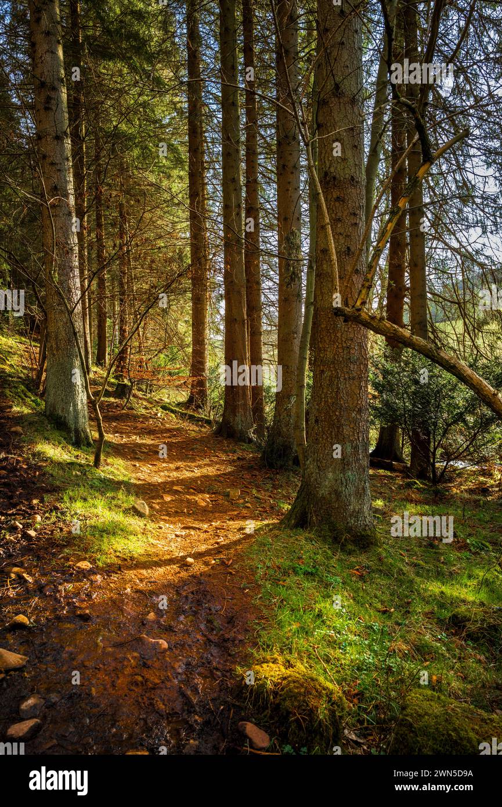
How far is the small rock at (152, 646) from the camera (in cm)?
244.5
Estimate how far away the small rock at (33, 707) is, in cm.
191.7
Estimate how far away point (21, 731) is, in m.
1.795
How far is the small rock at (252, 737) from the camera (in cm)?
198.1
